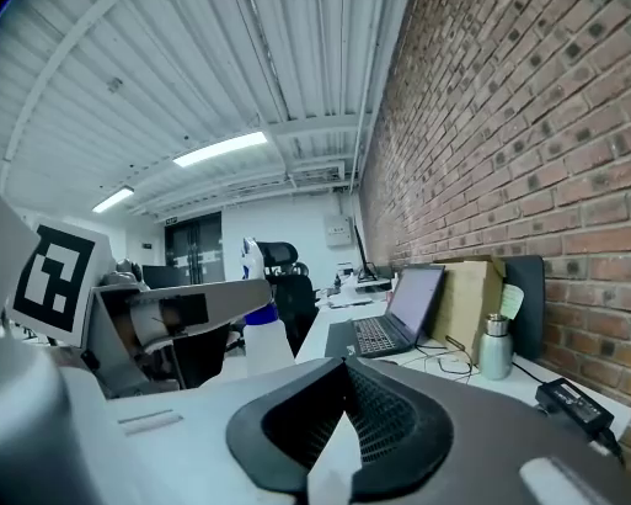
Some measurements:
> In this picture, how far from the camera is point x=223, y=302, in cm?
about 13.1 cm
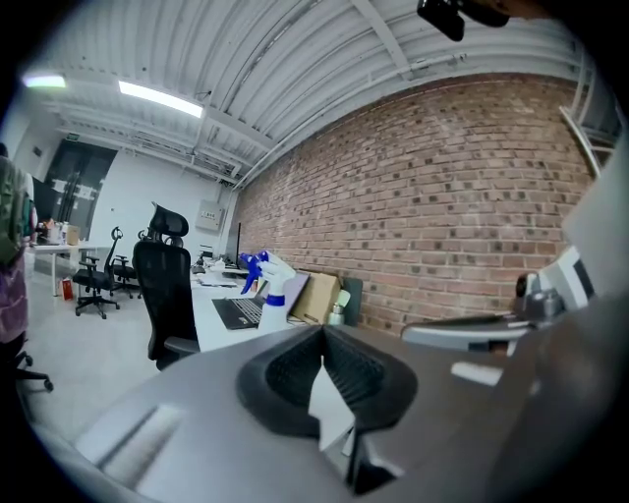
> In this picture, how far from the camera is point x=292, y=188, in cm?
about 144.4 cm
